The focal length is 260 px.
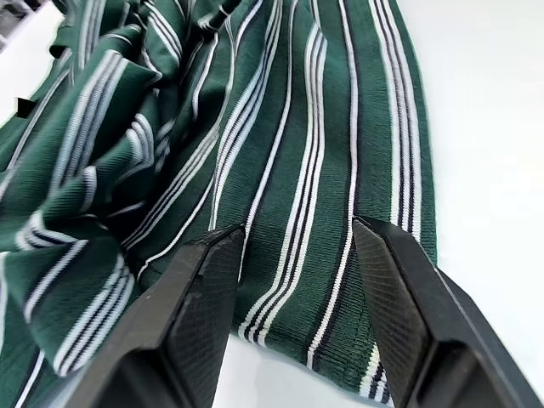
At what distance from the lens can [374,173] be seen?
10.6 cm

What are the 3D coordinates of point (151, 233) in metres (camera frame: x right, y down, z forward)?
(-0.065, 0.007, 0.129)

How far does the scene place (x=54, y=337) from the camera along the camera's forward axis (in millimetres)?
91

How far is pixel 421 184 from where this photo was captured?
10.3cm

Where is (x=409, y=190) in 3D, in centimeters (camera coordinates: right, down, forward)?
(5.0, -1.1, 10.1)

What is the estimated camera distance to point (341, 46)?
5.50 inches

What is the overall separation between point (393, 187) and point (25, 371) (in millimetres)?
179

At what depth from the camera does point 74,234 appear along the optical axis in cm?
10.1

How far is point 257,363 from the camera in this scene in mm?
99

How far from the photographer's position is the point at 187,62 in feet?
0.574

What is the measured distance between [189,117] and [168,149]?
22 millimetres

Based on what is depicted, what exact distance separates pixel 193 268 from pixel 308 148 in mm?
78

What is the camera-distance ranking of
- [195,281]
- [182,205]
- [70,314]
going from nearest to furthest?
[195,281] → [70,314] → [182,205]

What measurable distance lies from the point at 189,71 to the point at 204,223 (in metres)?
0.110

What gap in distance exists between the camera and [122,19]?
0.176 meters

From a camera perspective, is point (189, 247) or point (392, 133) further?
point (392, 133)

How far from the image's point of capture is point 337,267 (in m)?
0.095

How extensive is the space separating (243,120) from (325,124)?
0.130 ft

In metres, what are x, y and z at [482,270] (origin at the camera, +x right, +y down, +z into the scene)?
(0.069, 0.018, 0.089)

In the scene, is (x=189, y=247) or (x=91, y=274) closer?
(x=189, y=247)

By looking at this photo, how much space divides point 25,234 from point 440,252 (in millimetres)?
154

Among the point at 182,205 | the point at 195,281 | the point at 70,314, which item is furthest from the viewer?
the point at 182,205
